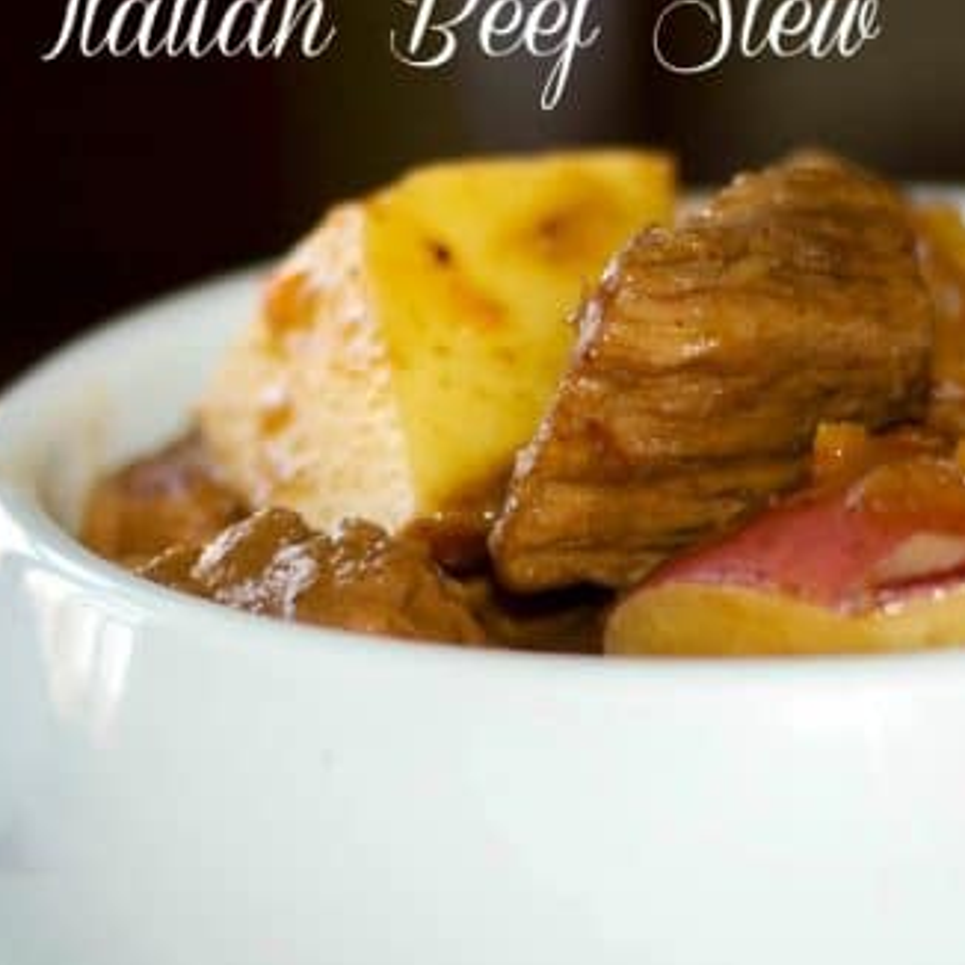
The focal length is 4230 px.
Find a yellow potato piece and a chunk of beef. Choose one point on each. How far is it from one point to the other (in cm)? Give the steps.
Yellow potato piece: pixel (421, 335), depth ≈ 30.4 cm
Chunk of beef: pixel (717, 371), depth ≈ 28.6 cm
Offset across the image ≈ 2.0 cm
Depth offset = 30.4 − 28.6 = 1.8 cm
Total distance = √(offset across the image² + depth offset²) = √(2.0² + 1.8²) = 2.7 cm
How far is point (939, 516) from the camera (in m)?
0.27
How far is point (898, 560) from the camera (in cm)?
26.9
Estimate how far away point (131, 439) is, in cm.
34.5
